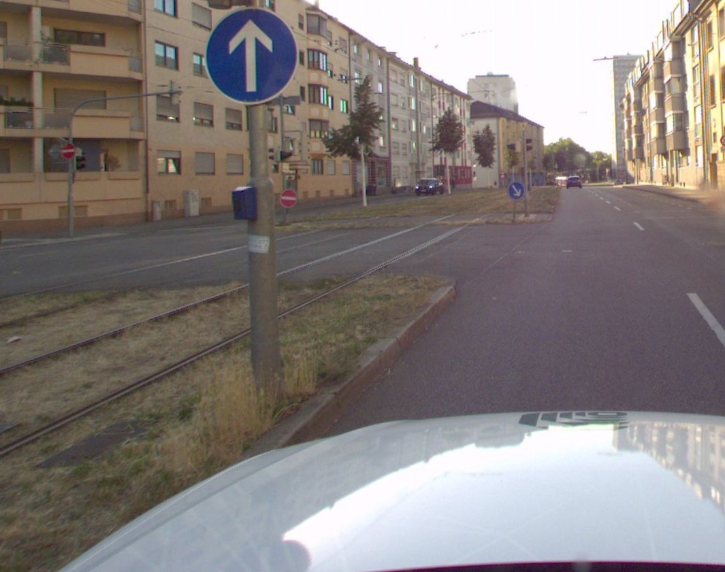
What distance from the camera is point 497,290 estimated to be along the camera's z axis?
8618mm

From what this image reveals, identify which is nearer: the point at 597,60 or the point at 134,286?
the point at 134,286

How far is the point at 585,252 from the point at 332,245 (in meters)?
5.99

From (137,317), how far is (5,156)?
2913 cm

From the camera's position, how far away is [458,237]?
15.9 m

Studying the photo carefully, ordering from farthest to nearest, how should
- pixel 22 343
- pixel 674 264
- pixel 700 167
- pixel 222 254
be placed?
pixel 700 167
pixel 222 254
pixel 674 264
pixel 22 343

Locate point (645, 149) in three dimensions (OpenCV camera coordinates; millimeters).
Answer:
(31666, -14600, 69057)

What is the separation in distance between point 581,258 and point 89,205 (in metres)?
27.4

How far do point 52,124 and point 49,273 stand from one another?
68.9 ft

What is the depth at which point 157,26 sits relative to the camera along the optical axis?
1443 inches

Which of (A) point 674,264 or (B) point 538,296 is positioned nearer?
(B) point 538,296

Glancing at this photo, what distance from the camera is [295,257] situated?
44.9 ft

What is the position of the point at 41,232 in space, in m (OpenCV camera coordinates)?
(-12.28, -2.50, 32.10)

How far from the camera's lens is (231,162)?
44.0m

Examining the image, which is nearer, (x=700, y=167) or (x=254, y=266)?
(x=254, y=266)

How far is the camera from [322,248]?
49.4 ft

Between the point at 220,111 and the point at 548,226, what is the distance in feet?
95.0

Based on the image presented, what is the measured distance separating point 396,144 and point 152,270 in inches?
2620

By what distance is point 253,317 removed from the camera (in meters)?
8.08

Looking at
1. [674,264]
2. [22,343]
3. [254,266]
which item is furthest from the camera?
[254,266]

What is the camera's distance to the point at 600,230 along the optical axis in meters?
16.5

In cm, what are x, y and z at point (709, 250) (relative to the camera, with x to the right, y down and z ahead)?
(627, -48, 1105)

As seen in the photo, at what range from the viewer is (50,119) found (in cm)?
3262
